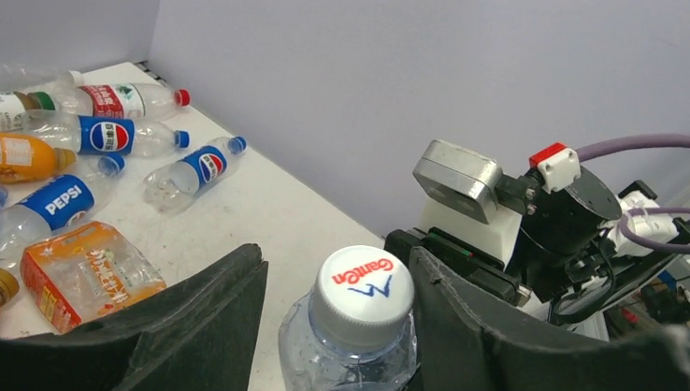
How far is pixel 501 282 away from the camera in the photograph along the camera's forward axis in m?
0.23

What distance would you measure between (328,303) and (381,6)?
67.7 cm

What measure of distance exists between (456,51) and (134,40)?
63.8 centimetres

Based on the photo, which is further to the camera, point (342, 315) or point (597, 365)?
point (342, 315)

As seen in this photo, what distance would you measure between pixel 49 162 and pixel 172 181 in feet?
0.52

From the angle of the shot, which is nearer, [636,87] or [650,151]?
[636,87]

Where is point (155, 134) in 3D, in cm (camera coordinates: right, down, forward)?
(-31.9, -10.3, 68.5)

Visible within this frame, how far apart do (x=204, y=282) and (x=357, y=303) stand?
4.3 cm

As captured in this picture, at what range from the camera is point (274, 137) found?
2.902 ft

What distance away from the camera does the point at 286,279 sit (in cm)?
65.3

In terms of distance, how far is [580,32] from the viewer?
0.64 metres

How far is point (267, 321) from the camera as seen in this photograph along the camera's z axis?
58.4 cm

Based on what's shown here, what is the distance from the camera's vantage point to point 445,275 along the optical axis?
0.11 m

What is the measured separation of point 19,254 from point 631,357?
0.58m

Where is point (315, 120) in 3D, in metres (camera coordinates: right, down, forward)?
(-0.060, -0.153, 0.832)

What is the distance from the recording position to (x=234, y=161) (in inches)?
31.00

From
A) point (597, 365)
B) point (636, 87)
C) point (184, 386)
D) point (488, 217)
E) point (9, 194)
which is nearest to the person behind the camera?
point (597, 365)

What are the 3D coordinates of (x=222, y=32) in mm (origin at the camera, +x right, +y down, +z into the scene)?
(-245, -324, 814)

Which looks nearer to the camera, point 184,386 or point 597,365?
point 597,365

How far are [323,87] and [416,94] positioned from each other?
183 millimetres

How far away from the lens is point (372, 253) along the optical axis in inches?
5.11

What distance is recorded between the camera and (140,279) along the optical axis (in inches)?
18.67

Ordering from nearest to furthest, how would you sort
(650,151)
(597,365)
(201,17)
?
(597,365), (650,151), (201,17)
